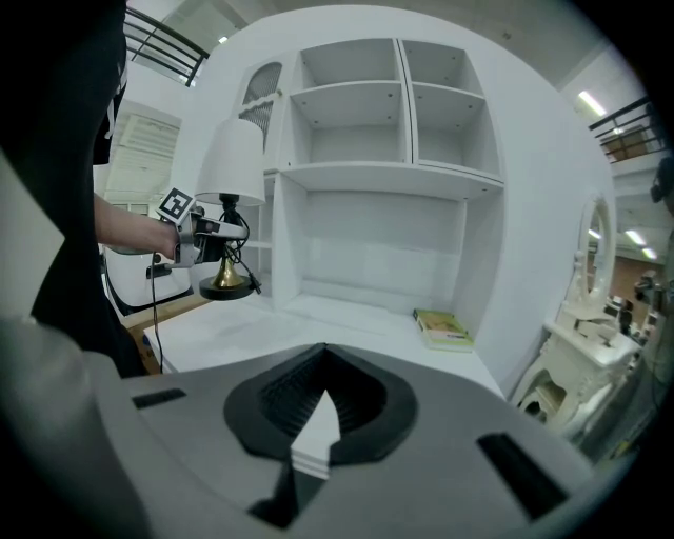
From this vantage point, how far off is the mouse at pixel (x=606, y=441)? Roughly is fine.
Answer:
Not in the image
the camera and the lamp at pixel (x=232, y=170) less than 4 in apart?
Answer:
No
